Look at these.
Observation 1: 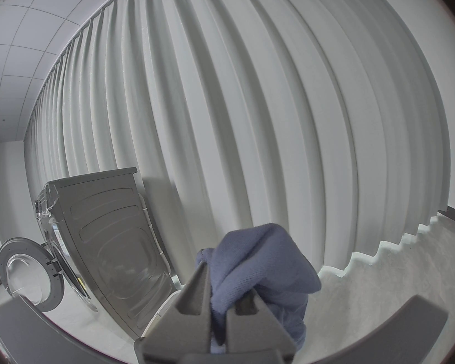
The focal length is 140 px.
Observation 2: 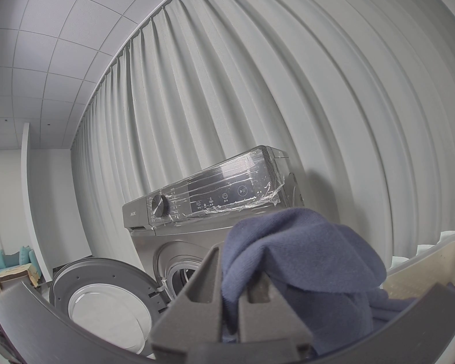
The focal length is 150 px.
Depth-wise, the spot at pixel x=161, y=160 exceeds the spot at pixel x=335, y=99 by 495 mm.
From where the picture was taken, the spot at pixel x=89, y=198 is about 2181 mm away.
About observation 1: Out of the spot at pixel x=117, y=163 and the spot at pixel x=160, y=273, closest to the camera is the spot at pixel x=160, y=273.
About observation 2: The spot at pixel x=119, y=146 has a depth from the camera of 1348 mm.
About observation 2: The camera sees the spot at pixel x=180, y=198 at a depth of 348 mm.
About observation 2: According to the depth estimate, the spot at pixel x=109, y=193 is 1636 mm from the camera.
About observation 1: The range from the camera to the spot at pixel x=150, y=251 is 592 mm.
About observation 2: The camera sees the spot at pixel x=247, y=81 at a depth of 721 mm.
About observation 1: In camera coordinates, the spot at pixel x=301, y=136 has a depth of 577 mm.
